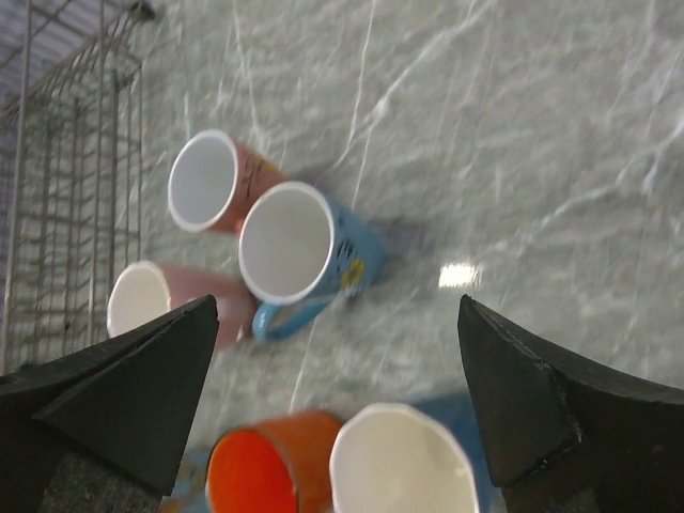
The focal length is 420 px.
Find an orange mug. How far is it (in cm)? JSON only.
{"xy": [219, 176], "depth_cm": 37.1}
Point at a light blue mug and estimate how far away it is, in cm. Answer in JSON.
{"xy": [307, 251], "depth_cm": 30.5}
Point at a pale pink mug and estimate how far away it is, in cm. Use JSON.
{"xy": [151, 289], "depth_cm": 36.5}
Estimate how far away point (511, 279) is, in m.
0.30
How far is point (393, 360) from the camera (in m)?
0.34
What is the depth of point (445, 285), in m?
0.33
